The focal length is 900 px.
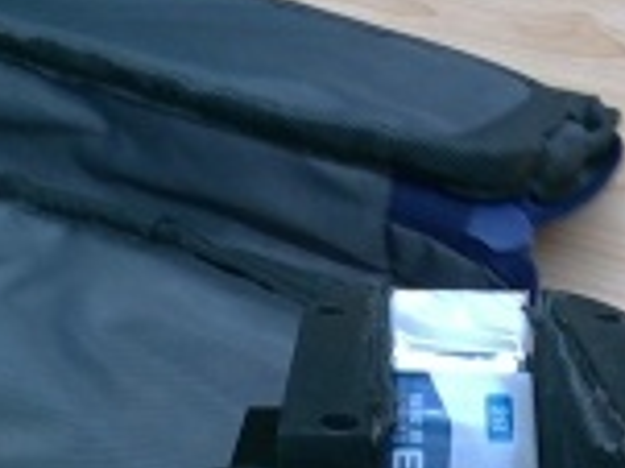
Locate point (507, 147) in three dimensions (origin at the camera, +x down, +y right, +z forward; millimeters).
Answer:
(-18, 41, 187)

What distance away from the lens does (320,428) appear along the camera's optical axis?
0.241 feet

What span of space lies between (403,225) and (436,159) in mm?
21

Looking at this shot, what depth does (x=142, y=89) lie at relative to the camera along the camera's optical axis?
0.217m

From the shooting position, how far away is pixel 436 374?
0.311ft

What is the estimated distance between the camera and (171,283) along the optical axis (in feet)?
0.733

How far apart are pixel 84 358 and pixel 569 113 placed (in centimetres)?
13.6

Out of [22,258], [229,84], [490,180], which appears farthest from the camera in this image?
[22,258]

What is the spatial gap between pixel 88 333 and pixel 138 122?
0.170 ft

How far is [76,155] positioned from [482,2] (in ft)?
0.501

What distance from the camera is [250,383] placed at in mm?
201

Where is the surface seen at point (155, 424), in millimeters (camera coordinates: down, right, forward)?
(41, -34, 194)

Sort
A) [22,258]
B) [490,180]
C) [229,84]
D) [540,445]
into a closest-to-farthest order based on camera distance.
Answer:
[540,445] → [490,180] → [229,84] → [22,258]

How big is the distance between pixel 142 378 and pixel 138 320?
1.8 cm

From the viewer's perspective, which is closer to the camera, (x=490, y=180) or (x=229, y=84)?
(x=490, y=180)

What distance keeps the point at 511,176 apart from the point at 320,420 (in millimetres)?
119

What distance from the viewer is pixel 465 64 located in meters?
0.244

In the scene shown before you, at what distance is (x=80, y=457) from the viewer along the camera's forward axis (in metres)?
0.187

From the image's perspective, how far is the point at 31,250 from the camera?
0.772ft

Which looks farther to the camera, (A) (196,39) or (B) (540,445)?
(A) (196,39)

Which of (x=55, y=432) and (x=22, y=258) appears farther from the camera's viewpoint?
(x=22, y=258)

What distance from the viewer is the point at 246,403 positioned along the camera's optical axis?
0.648 ft

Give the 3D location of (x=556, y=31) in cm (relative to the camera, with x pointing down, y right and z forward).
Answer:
(-6.7, 8.2, 30.2)
